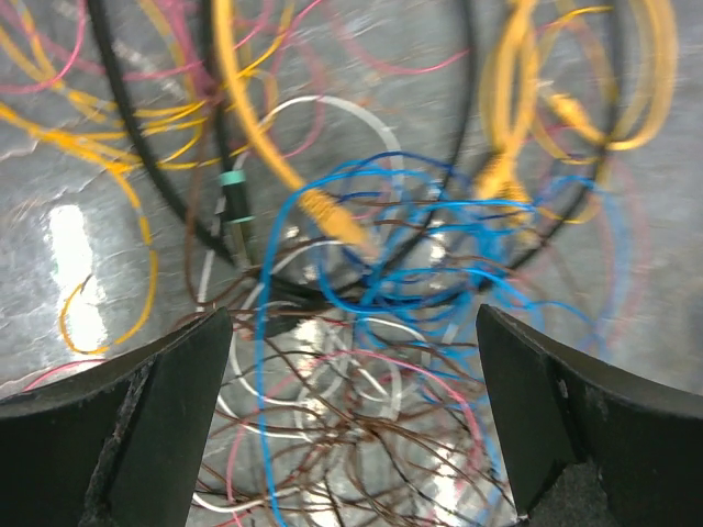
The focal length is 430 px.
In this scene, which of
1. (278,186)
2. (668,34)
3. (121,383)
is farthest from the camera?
(668,34)

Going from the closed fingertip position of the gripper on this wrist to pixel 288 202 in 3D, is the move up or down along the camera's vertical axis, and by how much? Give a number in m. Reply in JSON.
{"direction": "up", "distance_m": 0.049}

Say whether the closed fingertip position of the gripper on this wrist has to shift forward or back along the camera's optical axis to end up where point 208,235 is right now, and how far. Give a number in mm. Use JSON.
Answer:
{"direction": "forward", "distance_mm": 54}

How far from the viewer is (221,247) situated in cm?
20.6

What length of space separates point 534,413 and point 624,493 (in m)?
0.03

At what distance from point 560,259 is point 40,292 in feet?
0.99

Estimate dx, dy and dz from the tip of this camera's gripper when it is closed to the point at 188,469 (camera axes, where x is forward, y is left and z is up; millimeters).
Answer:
(-36, 43, -36)

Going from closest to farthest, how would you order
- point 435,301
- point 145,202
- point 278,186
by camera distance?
point 145,202 → point 278,186 → point 435,301

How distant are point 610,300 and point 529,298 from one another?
0.08 metres

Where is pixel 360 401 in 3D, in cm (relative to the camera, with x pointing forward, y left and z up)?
(24.8, -0.2, -7.9)

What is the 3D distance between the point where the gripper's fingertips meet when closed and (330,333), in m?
0.09

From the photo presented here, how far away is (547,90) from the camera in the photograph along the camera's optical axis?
0.895 ft

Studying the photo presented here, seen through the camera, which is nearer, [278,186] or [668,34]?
[278,186]

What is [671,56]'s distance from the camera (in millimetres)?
315

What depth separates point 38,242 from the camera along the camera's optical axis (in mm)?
178

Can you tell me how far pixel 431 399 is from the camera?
0.27 m

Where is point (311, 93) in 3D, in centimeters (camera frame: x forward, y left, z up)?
(21.4, 2.3, 8.5)

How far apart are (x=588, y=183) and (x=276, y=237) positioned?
8.71 inches

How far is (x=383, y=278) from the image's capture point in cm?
23.6

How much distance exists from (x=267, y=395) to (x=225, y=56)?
16.5 cm

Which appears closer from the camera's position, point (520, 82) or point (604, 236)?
point (520, 82)

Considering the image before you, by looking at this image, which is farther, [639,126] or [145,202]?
[639,126]

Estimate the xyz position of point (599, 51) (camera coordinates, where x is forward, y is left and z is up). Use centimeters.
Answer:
(28.6, -16.2, 14.4)

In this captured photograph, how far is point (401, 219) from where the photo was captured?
0.24 metres

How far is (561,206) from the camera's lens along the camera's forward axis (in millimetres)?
292

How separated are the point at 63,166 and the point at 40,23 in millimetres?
55

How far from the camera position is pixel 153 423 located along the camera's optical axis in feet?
0.31
